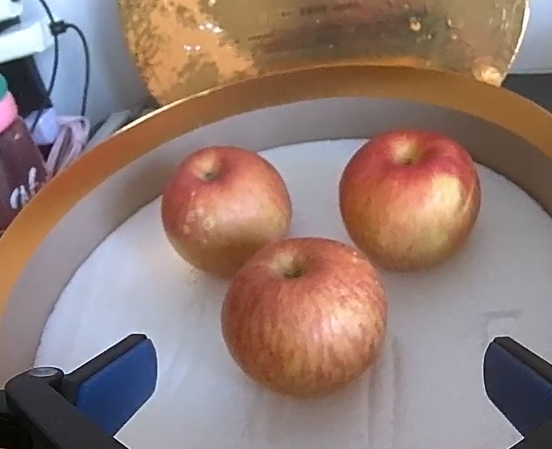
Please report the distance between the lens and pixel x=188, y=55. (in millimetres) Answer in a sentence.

Pixel x=188, y=55 is at a depth of 456 mm.

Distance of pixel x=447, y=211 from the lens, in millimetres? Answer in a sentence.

Pixel x=447, y=211 is at a depth of 272 mm.

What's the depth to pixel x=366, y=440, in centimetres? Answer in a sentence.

Pixel x=366, y=440 appears at a camera distance of 23.7 cm.

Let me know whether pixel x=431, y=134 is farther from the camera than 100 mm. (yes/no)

Yes

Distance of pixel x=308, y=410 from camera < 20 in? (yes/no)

Yes

